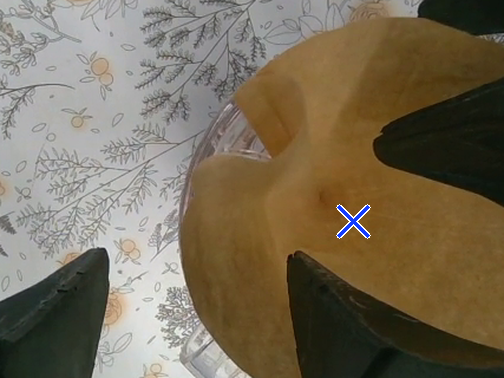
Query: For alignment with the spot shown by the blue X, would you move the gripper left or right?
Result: Right.
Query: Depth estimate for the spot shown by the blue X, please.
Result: Roughly 5.9 inches.
